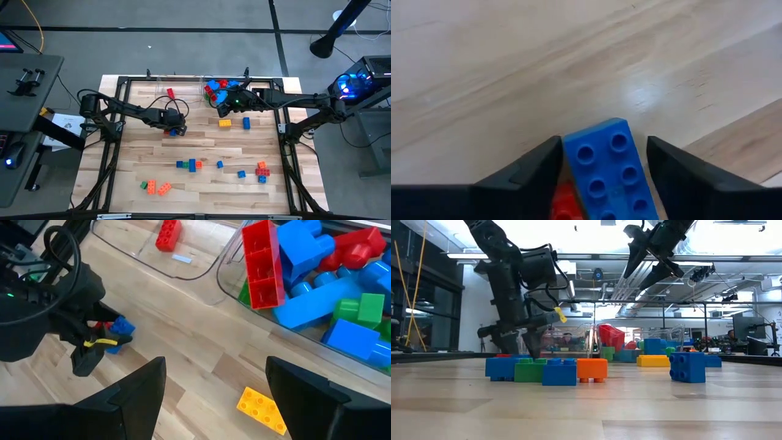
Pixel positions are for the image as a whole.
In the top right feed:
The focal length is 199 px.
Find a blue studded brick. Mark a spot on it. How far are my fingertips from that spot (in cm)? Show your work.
Where the fingertips would meet: pixel (606, 146), depth ≈ 11.0 cm
Blue studded brick: pixel (611, 174), depth ≈ 8.7 cm
Ahead = object depth - fingertip depth = 8.7 - 11.0 = -2.3 cm
Right of the fingertips ≈ 0.0 cm
Down from the fingertips ≈ 0.8 cm
Distance = sqrt(ahead^2 + right^2 + down^2) = sqrt((-2.3)^2 + 0.0^2 + 0.8^2) = 2.4 cm
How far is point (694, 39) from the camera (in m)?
0.109
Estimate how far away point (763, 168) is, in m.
0.118
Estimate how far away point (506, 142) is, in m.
0.100
